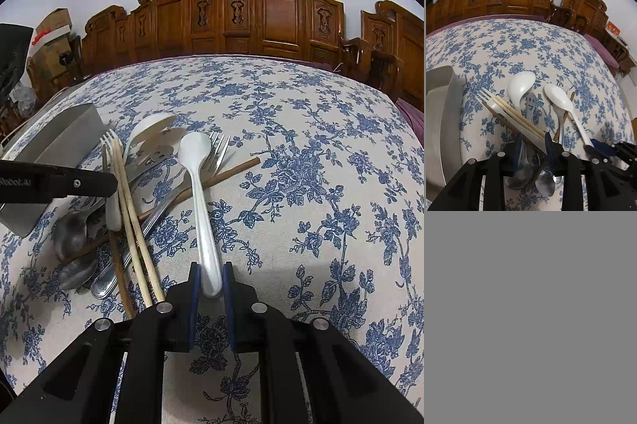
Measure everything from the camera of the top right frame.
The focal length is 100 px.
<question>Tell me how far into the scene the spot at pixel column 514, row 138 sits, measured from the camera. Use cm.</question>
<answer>The spot at pixel column 514, row 138 sits 14.3 cm from the camera.</answer>
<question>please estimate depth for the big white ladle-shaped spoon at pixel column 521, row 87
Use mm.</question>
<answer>Looking through the camera, the big white ladle-shaped spoon at pixel column 521, row 87 is about 162 mm away.</answer>
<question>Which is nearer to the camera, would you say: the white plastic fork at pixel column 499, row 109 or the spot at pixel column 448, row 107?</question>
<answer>Out of the white plastic fork at pixel column 499, row 109 and the spot at pixel column 448, row 107, closest to the camera is the spot at pixel column 448, row 107.</answer>
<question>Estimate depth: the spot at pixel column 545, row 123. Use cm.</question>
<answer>Relative to the camera, the spot at pixel column 545, row 123 sits at a depth of 16.4 cm.</answer>
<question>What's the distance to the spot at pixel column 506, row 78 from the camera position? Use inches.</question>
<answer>The spot at pixel column 506, row 78 sits 7.3 in from the camera.</answer>
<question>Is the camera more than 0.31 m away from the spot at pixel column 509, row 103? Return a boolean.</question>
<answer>False</answer>
